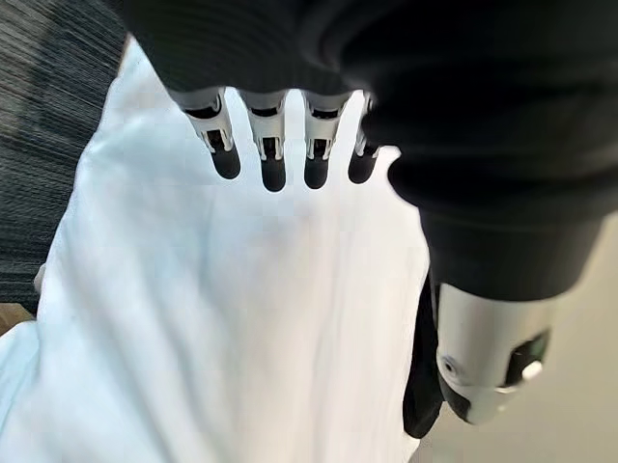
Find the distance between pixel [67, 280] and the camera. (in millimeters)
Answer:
The camera is 252 mm from pixel [67, 280].
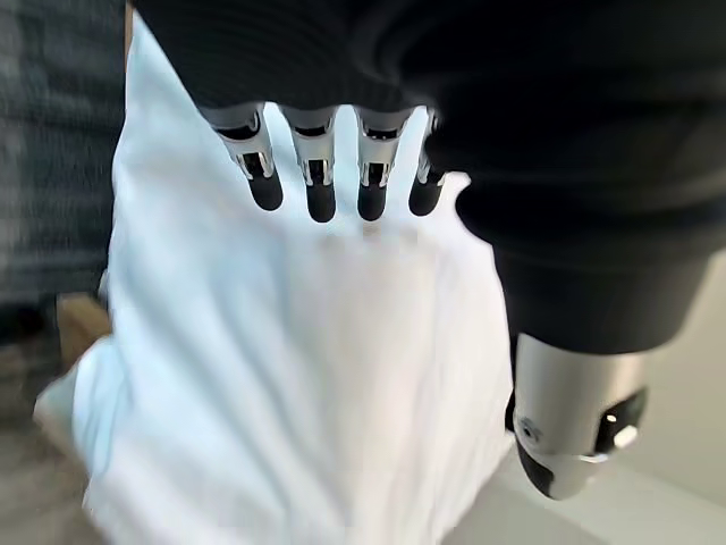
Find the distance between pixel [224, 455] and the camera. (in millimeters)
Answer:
The camera is 257 mm from pixel [224, 455].
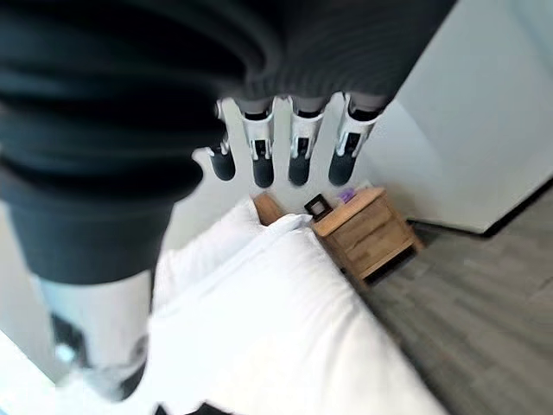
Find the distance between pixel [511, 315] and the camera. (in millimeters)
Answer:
The camera is 902 mm from pixel [511, 315].
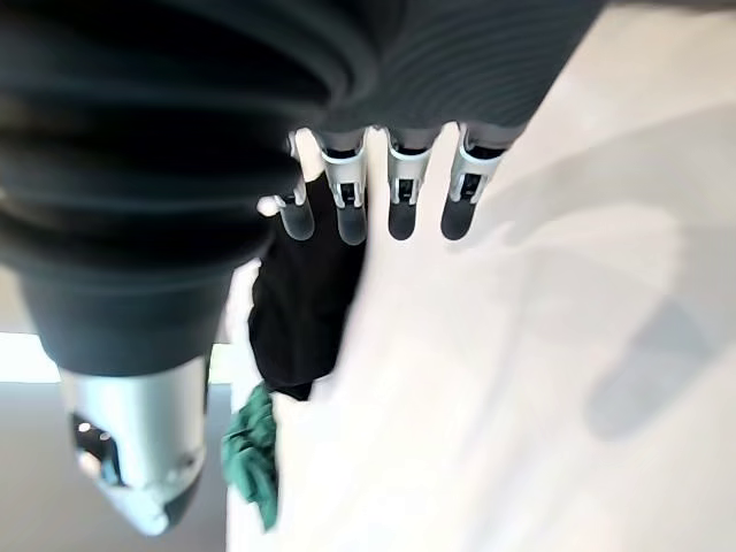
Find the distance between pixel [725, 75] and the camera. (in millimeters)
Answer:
The camera is 108 mm from pixel [725, 75].
